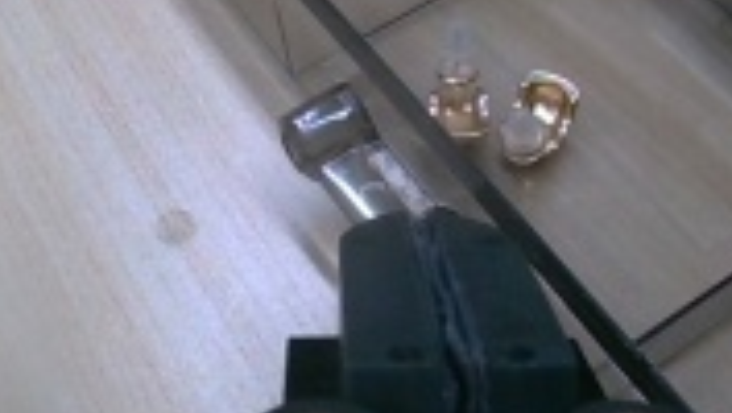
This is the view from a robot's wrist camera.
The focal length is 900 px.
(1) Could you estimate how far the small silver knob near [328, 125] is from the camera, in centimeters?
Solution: Approximately 10.5cm.
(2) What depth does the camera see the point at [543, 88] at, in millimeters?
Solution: 142mm.
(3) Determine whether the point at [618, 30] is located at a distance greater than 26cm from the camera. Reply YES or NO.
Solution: NO
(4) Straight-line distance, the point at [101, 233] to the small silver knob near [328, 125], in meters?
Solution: It's about 0.045m.
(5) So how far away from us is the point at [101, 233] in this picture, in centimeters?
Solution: Maybe 13.1cm.
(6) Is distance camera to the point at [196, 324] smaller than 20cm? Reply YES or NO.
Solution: YES
